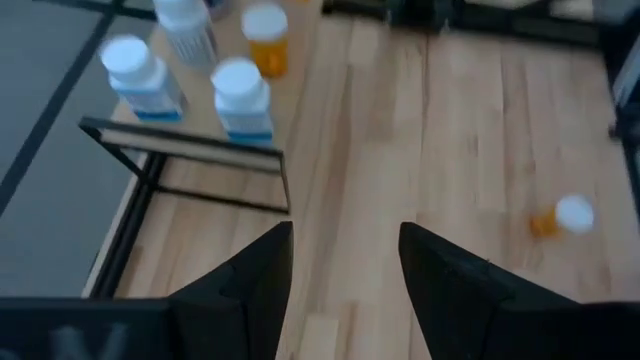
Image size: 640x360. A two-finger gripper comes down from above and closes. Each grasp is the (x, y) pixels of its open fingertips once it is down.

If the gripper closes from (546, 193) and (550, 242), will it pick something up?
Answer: Yes

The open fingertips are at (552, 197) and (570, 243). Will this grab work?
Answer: Yes

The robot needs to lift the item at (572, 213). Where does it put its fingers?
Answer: [[546, 198], [572, 242]]

